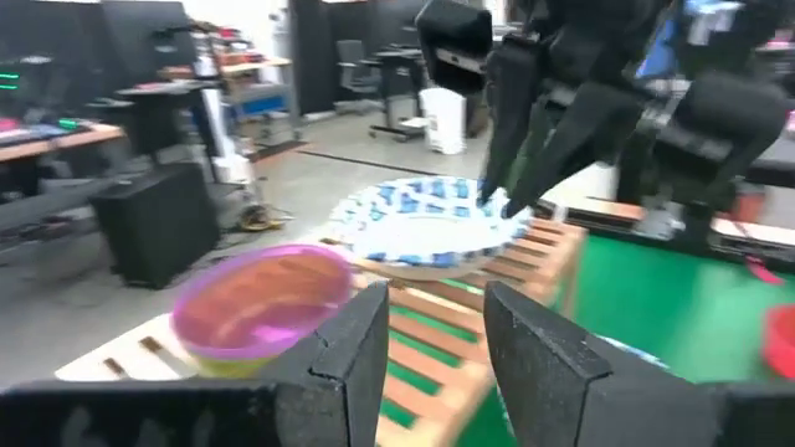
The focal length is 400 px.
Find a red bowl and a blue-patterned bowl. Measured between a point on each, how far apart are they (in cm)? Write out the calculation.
Red bowl: pixel (774, 337), depth ≈ 44.3 cm
Blue-patterned bowl: pixel (413, 224), depth ≈ 42.2 cm
Offset in the image plane ≈ 42.2 cm
Depth offset = 44.3 − 42.2 = 2.1 cm
Total distance = √(offset in the image plane² + depth offset²) = √(42.2² + 2.1²) = 42.3 cm
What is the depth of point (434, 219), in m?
0.427
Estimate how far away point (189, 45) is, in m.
3.015
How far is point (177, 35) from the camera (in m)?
2.906
